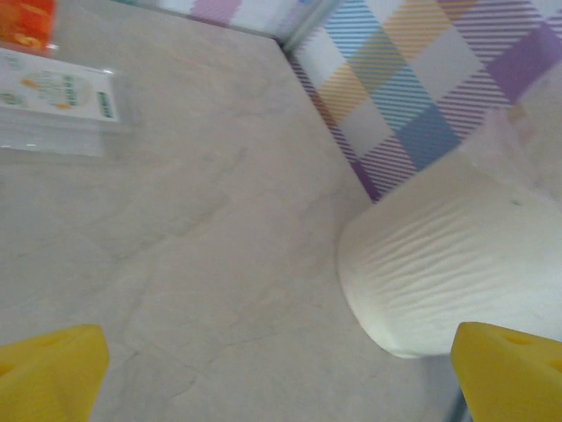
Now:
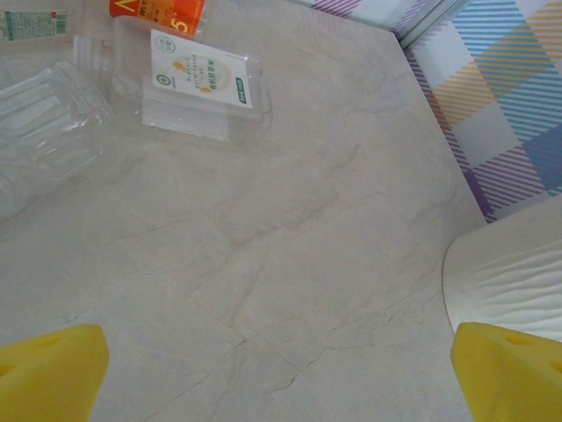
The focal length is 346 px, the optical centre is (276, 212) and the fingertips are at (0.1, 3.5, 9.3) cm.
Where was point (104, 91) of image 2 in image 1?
out of view
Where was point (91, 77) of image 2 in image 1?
out of view
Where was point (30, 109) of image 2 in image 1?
out of view
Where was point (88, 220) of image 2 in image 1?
out of view
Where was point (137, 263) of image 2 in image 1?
[1, 294]
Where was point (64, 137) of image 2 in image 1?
out of view
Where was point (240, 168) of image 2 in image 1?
[117, 182]
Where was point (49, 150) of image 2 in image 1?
out of view
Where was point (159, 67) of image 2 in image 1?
[4, 86]
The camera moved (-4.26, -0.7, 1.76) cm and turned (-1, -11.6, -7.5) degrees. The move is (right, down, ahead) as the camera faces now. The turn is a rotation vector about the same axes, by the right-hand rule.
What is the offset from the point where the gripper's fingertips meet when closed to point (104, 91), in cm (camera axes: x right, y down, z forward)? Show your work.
Same point in image 1: out of view, so can't triangulate
Depth by eye: about 27.1 cm
Right of the camera = (x - centre x) * depth / focal length = (104 - 276) * 27.1 / 346 = -13.5 cm
Down from the camera = (y - centre y) * depth / focal length = (91 - 212) * 27.1 / 346 = -9.5 cm
Offset = (right, down, depth) - fingertips = (-13.5, -9.5, 27.1) - (0.1, 3.5, 9.3) = (-13.6, -13.0, 17.8) cm
Would the fingertips close on that exact spot? no
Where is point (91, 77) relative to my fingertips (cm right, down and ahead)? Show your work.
Same point in image 1: out of view, so can't triangulate
Depth by eye: about 25.7 cm
Right of the camera: about -13.9 cm
Down from the camera: about -10.1 cm
Offset = (right, down, depth) - fingertips = (-13.9, -10.1, 25.7) - (0.1, 3.5, 9.3) = (-14.0, -13.6, 16.4) cm
Would the fingertips close on that exact spot? no
